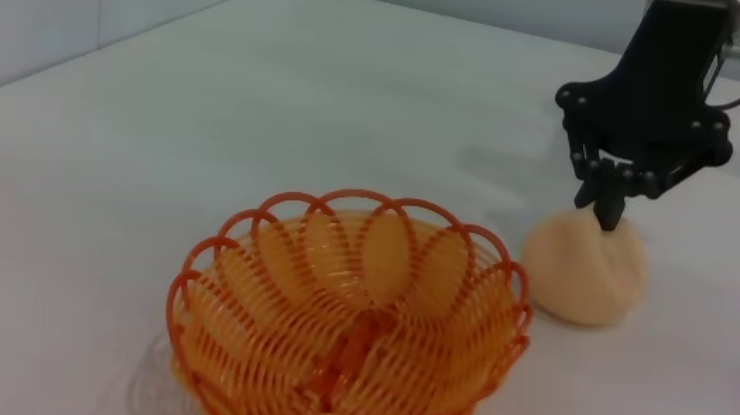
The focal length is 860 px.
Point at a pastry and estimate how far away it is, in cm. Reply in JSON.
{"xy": [583, 268], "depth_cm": 42.7}
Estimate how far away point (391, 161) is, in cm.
57.8
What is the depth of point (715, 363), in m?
0.415
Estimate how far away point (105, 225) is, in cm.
45.7
